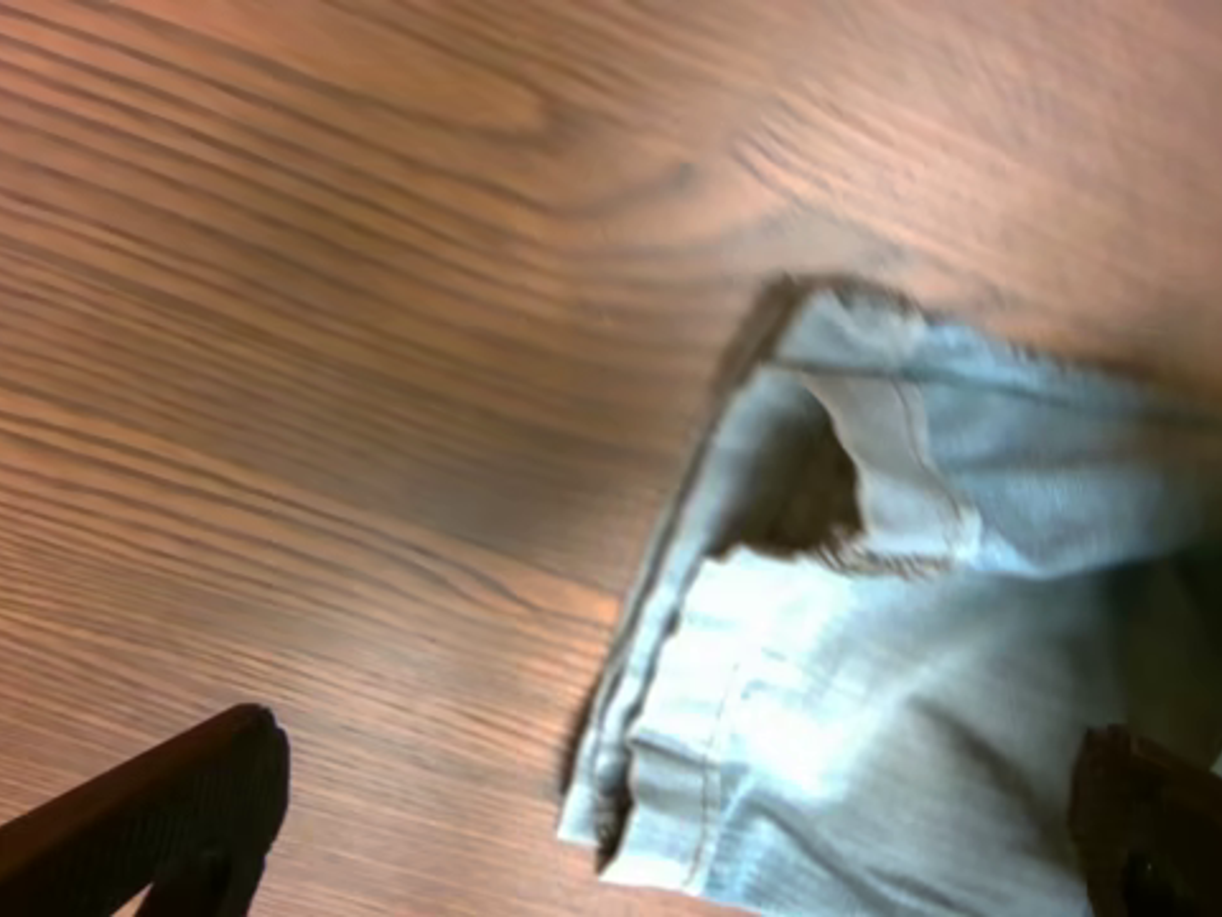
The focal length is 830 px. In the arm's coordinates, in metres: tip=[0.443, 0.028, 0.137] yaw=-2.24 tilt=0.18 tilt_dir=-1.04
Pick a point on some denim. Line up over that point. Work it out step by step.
Denim: pixel (999, 548)
Where the gripper would land: (645, 434)
Offset right in the image ≈ 0.108 m
Offset up in the image ≈ -0.037 m
Image right, in the arm's axes = (cos(yaw), sin(yaw)) = (cos(-2.24), sin(-2.24)) = (-0.620, -0.784)
Image up, in the arm's axes = (-sin(yaw), cos(yaw)) = (0.784, -0.620)
Move = offset right * image right + offset up * image up = 0.108 * (-0.620, -0.784) + (-0.037) * (0.784, -0.620) = (-0.096, -0.062) m
New position = tip + move = (0.443, 0.028) + (-0.096, -0.062) = (0.347, -0.034) m
Distance to move = sqrt((-0.096)^2 + (-0.062)^2) = 0.114 m
Lined up to begin with (within 0.02 m)? 0.114 >= 0.02, so no
